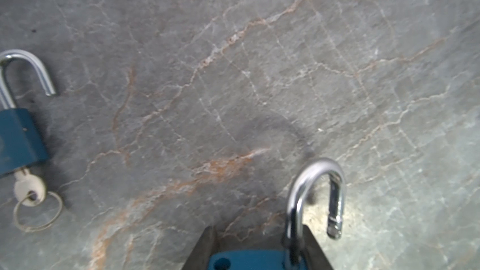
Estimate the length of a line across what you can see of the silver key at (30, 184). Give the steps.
True size ≈ 1.5 cm
Edge pixels: (30, 172), (30, 206)
Size in the image = 206 - 172 = 34 px
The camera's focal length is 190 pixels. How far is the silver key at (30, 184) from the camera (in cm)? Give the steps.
Depth = focal length × true size / size in the image = 190 × 1.5 / 34 = 8.4 cm
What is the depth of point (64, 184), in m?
0.10
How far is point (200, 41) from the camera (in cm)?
9.3
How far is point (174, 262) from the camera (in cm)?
9.9
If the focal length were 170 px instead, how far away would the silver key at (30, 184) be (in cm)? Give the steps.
Depth = focal length × true size / size in the image = 170 × 1.5 / 34 = 7.5 cm
